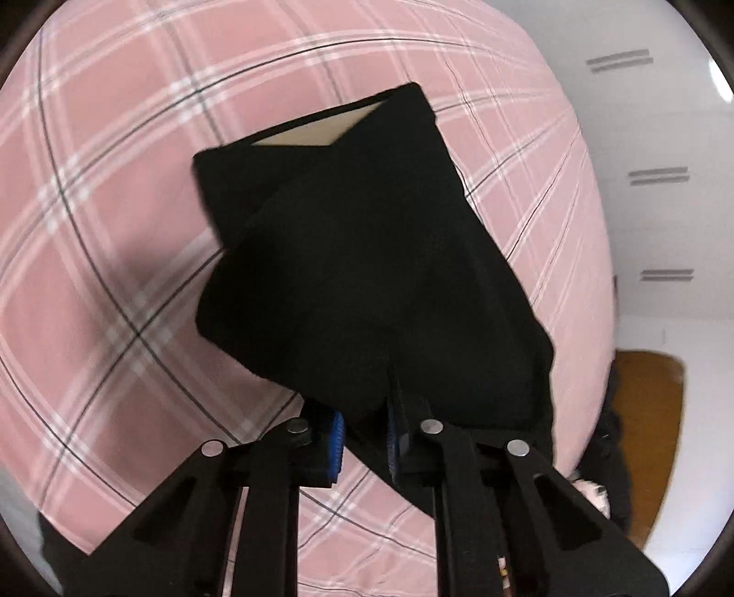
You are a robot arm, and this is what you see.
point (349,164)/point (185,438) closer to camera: Point (185,438)
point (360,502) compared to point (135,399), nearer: Point (135,399)
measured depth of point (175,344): 0.09 meters
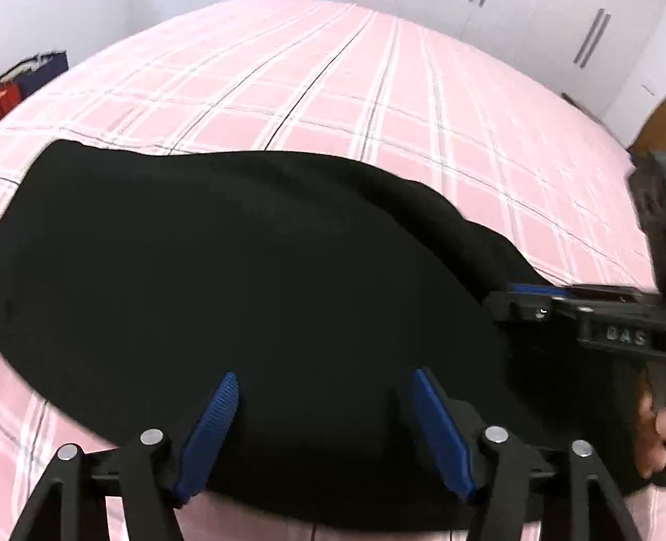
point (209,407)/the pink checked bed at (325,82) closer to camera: Point (209,407)
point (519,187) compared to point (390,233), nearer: Point (390,233)
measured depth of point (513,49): 1.41 meters
